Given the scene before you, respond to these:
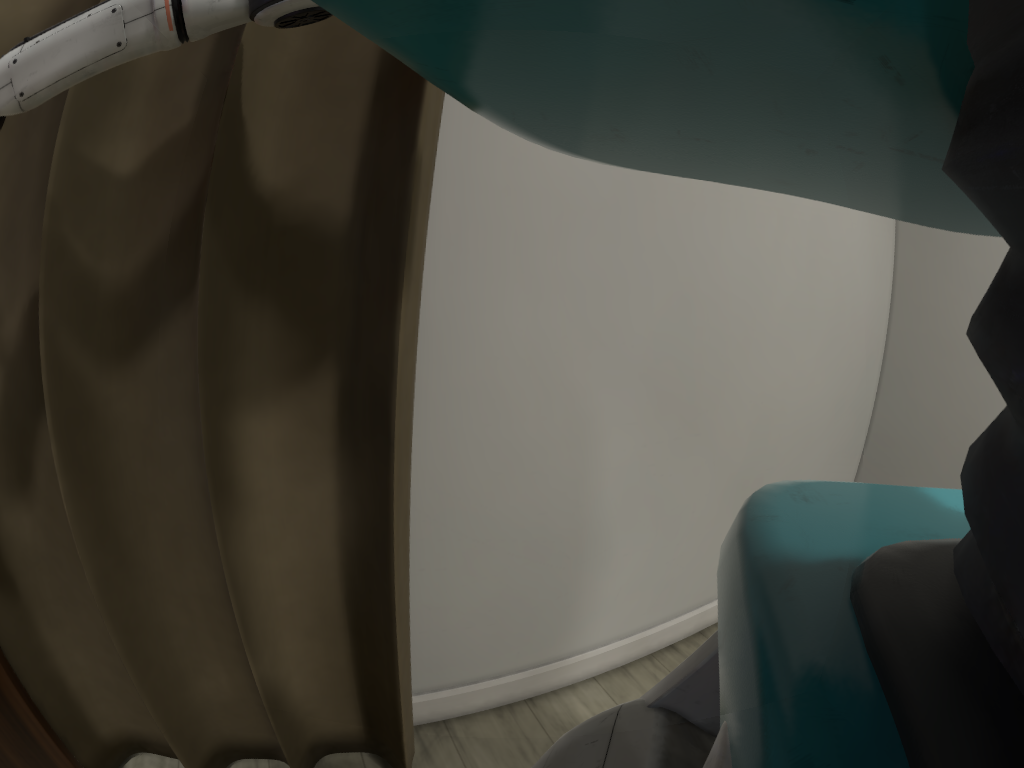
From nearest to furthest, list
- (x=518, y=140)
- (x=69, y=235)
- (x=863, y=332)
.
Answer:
(x=69, y=235) → (x=518, y=140) → (x=863, y=332)

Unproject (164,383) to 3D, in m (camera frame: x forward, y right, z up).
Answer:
(0.396, -0.385, 0.001)

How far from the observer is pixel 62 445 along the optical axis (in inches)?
11.58

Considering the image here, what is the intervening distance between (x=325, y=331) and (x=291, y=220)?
131 millimetres

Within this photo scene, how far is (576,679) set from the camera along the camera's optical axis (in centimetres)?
90.4

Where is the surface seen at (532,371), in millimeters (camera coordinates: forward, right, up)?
(680, 31, 19)

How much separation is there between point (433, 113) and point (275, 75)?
19.2cm

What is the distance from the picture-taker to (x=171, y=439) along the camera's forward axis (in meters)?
0.411

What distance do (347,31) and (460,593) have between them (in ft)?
2.776

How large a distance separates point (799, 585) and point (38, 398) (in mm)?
651

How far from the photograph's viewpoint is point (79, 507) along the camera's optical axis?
0.314 meters

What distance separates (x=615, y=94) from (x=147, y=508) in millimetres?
620

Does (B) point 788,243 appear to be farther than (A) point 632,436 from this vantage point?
Yes

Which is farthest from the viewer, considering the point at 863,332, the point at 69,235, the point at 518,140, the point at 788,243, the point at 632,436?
the point at 863,332

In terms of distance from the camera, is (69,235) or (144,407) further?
(144,407)

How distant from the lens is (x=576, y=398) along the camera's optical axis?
726 millimetres

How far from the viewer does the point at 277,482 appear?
484 mm

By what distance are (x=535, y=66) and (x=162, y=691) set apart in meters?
0.784

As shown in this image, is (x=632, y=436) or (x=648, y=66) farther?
(x=632, y=436)

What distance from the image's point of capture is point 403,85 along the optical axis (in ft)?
1.305

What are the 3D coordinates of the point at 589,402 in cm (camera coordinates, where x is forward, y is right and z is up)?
(73.9, 12.8, -3.1)

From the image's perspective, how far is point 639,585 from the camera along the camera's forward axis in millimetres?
923

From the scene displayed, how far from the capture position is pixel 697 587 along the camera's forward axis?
104.0cm
